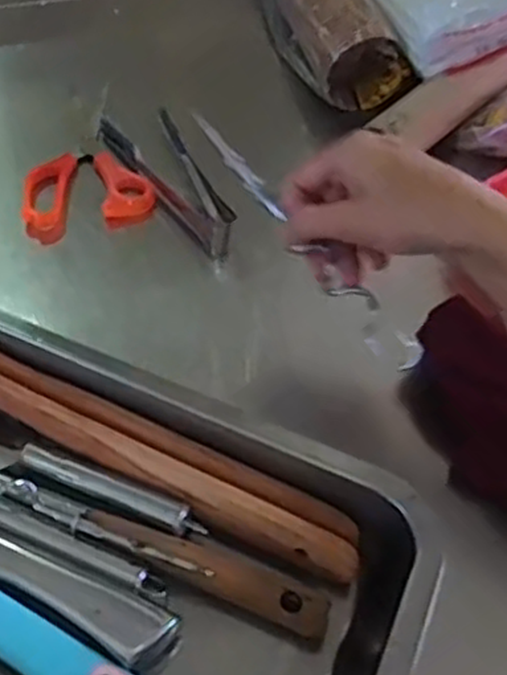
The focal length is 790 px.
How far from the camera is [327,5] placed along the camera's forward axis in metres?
0.688

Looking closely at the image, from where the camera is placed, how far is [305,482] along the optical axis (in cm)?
42.9

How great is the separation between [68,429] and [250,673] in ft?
0.509

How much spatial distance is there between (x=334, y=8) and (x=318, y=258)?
0.324 meters

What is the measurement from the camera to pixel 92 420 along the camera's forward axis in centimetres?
44.1

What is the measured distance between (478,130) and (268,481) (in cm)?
37.4

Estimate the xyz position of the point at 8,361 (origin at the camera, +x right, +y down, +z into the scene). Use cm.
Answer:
(-14.5, 1.4, 45.1)

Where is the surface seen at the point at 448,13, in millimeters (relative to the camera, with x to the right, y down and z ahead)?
(149, -256, 637)

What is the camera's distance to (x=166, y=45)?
0.808 meters

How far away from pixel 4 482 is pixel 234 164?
23.1 cm

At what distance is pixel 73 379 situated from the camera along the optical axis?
0.450 meters

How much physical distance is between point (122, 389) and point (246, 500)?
0.091 m

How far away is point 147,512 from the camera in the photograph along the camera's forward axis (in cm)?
42.4

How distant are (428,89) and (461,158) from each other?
0.228ft

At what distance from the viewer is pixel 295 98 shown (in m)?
0.740

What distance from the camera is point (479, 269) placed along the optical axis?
1.354 feet

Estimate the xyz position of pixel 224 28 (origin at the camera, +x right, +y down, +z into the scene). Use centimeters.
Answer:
(-3.2, -32.4, 81.0)

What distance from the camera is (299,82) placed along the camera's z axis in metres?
0.733
